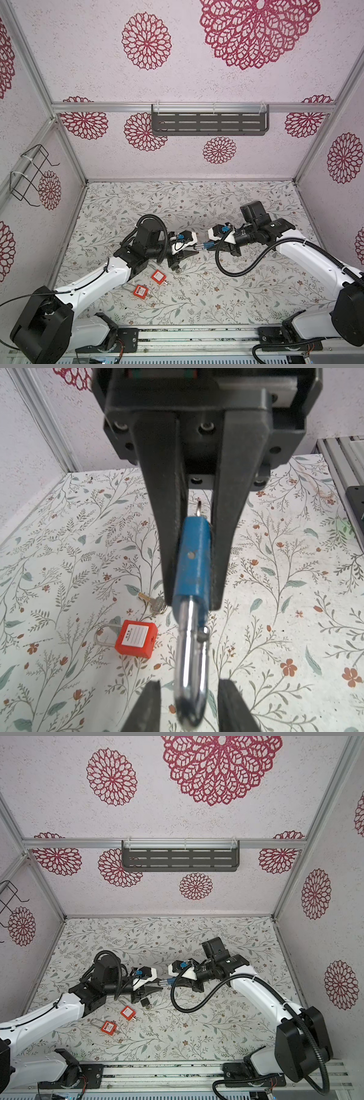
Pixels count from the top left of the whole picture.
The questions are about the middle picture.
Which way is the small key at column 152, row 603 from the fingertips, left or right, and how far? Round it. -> left 5 centimetres
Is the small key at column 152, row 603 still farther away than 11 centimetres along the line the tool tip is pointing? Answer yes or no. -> yes
